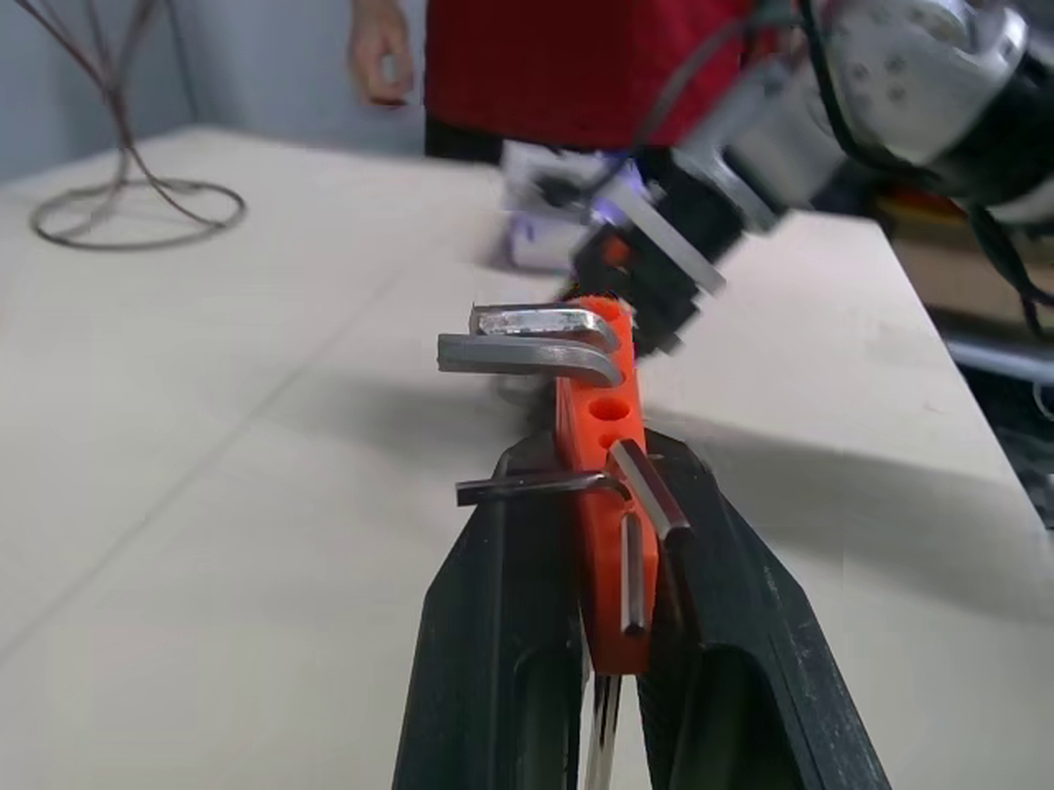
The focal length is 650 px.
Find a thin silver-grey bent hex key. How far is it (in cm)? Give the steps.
Pixel: (463, 353)
Opposite edges: (439, 349), (616, 366)
Size in the image = √((616 - 439)² + (366 - 349)²) = 178 px
Physical size ≈ 2.3 cm
Depth = focal length · physical size / size in the image = 650 · 2.3 / 178 = 8.4 cm
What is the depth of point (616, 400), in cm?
8.4
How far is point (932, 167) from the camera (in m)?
0.249
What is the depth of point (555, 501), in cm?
7.3
